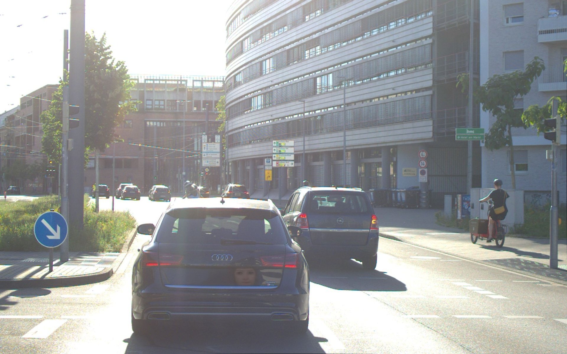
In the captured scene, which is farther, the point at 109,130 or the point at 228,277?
the point at 109,130

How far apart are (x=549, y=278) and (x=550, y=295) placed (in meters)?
3.35

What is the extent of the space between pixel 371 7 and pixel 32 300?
62961 mm

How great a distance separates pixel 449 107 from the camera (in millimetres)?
64192

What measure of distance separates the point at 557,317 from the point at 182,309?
20.9 ft

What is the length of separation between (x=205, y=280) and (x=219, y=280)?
5.3 inches

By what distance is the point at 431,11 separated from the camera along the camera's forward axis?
65.8 m

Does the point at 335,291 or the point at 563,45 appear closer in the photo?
the point at 335,291

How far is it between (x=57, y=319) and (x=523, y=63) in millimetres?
50574

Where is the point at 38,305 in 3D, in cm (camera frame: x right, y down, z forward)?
(-327, 177, 1363)

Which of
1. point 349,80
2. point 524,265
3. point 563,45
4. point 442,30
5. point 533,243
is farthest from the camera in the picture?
point 349,80

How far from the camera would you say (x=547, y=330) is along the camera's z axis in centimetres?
1205

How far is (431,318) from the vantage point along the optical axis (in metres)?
13.1

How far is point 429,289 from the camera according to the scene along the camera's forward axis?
58.2ft

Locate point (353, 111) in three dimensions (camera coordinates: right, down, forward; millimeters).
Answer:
(4595, -3945, 64793)

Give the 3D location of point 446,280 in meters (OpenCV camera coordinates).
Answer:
(3.26, 2.10, 19.95)

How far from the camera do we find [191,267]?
31.1 feet

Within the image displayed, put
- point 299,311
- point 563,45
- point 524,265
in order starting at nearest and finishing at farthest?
point 299,311
point 524,265
point 563,45

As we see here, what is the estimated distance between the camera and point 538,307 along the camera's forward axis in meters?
15.1

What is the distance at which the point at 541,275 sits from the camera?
69.5 ft

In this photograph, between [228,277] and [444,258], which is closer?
[228,277]

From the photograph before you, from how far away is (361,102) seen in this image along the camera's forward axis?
3010 inches

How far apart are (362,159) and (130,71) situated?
145ft
